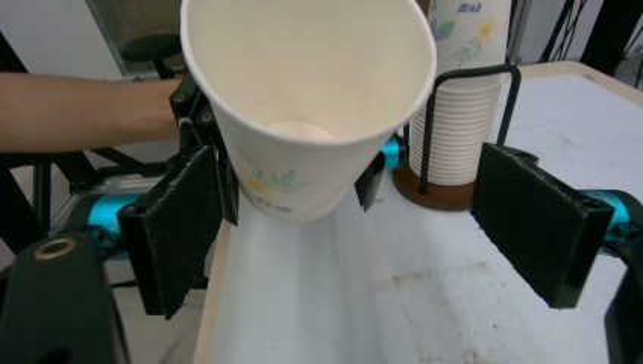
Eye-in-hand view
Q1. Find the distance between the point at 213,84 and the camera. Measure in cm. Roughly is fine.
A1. 10

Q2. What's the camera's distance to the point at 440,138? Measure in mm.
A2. 286

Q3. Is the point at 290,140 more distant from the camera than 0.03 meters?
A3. yes

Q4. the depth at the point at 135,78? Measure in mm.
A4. 2023

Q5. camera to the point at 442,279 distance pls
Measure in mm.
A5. 251

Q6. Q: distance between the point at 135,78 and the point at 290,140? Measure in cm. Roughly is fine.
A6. 235

